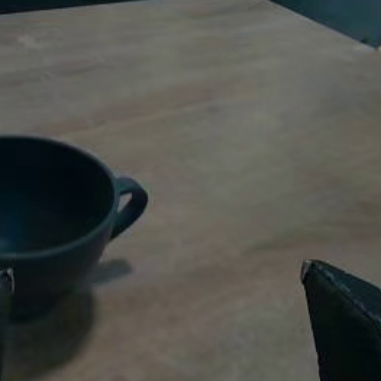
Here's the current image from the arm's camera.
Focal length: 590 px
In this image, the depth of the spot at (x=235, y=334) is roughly 32.0cm.
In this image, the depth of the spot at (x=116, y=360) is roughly 29.1cm.
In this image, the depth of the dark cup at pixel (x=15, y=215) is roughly 31.8cm.
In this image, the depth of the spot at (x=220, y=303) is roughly 33.8cm.
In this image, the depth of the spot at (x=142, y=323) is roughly 31.4cm.
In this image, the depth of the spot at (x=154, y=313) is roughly 32.2cm.
